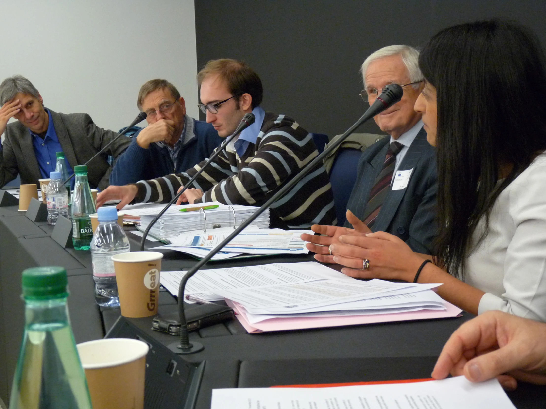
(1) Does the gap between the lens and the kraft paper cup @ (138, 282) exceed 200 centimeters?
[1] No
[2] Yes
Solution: [1]
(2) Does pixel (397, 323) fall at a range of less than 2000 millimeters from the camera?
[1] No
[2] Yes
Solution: [2]
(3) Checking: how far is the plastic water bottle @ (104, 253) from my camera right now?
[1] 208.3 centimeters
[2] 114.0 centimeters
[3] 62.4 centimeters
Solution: [2]
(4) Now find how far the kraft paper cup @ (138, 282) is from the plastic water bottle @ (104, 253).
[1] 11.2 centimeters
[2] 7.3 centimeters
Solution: [1]
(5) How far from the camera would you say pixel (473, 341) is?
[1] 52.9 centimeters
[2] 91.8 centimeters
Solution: [2]
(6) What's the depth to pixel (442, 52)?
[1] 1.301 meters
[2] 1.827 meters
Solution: [1]
